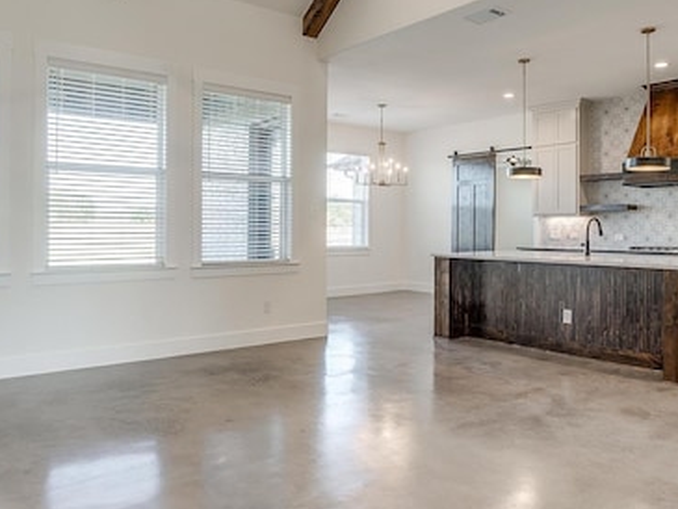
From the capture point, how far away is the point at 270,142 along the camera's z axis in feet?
20.1

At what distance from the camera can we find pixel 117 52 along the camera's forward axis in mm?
5139

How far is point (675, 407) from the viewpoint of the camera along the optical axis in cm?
388

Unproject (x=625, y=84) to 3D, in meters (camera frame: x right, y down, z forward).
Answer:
(3.69, -2.19, 7.17)

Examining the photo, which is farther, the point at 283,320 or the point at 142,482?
the point at 283,320

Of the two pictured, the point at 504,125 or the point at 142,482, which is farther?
the point at 504,125

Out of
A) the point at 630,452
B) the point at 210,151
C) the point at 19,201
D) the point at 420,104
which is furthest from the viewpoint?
the point at 420,104

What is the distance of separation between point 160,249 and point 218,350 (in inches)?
44.5

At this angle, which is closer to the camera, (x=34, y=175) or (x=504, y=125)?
(x=34, y=175)

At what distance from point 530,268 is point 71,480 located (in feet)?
14.3

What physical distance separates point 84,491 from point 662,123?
7228 mm

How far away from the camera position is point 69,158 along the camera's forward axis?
500cm

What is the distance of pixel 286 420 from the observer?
3.71 meters

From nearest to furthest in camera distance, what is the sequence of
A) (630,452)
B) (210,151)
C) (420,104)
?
(630,452) → (210,151) → (420,104)

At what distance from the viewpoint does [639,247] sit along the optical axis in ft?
25.2

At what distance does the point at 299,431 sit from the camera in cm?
351

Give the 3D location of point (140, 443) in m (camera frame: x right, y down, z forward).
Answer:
(-1.12, 1.07, 3.39)

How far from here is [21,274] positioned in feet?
15.8

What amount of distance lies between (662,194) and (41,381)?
7.48 m

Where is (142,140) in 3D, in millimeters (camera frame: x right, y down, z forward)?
(-1791, -1055, 5358)

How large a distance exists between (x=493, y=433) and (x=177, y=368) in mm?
2828

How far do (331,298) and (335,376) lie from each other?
204 inches

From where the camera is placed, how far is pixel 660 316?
474 centimetres
